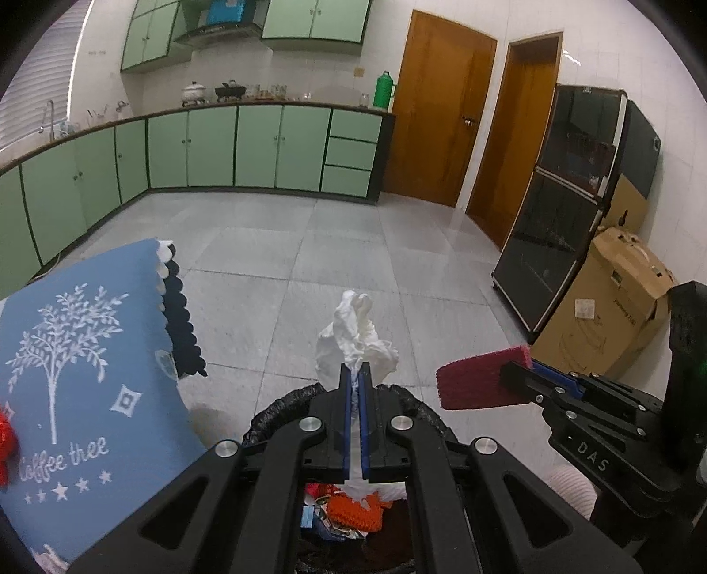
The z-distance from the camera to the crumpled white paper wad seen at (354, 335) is 12.8 centimetres.
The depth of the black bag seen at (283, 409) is 38.4 centimetres.
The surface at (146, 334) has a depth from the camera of 19.4 centimetres.
